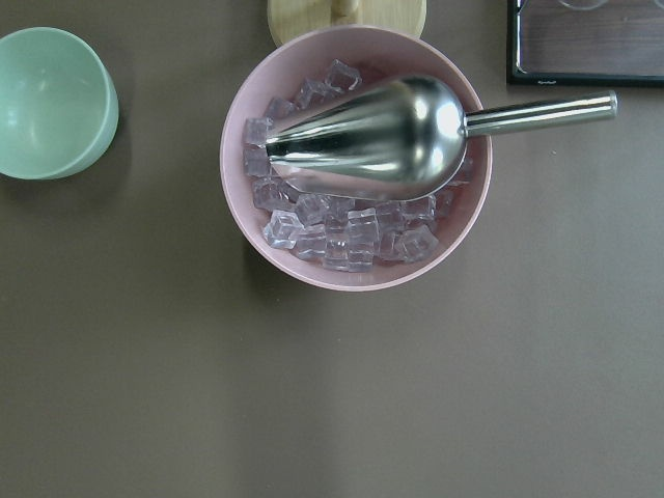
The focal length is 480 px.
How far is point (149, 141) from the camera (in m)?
0.459
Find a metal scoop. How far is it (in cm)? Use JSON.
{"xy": [388, 142], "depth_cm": 33.2}
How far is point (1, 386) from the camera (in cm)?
44.7
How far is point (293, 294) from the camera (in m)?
0.438
